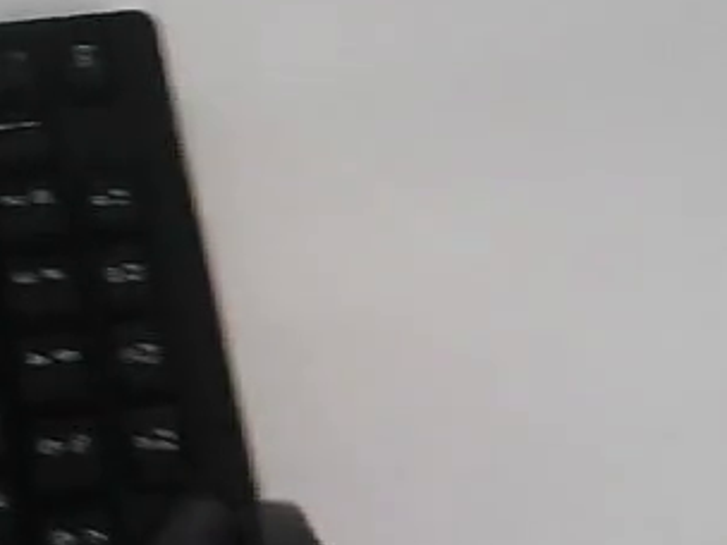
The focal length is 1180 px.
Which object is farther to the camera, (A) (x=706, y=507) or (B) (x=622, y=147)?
(B) (x=622, y=147)

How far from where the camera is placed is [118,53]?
284mm

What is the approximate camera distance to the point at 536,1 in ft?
1.098

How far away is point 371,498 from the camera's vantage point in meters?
0.265

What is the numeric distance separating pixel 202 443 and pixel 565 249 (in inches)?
4.32

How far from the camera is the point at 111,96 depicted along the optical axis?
0.278m

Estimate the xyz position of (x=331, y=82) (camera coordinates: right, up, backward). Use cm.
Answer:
(-0.9, 5.0, -31.1)

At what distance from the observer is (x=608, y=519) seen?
0.275 m

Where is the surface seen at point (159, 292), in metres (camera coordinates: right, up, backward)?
(-0.045, -0.004, -0.257)

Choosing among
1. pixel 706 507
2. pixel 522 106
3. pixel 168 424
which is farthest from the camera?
pixel 522 106

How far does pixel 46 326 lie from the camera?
24.9cm

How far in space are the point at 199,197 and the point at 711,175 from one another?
5.23 inches

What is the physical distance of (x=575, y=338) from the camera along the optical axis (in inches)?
11.54

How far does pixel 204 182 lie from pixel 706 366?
0.129 m

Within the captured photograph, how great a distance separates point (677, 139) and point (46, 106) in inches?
6.44

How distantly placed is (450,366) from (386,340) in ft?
0.054

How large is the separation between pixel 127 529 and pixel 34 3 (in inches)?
5.76

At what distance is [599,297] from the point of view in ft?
0.981

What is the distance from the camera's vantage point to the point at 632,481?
28.0 cm

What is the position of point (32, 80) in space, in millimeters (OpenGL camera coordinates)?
(-78, 46, -273)

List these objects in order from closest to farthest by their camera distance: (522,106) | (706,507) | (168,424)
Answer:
(168,424) → (706,507) → (522,106)
